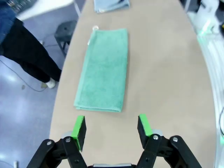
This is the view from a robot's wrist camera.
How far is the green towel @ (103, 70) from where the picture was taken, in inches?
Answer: 18.4 in
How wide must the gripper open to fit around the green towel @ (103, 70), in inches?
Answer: 6.8 in
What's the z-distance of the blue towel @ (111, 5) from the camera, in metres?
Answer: 0.596 m
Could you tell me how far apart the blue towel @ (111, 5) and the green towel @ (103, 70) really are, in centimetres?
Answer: 40.4 cm
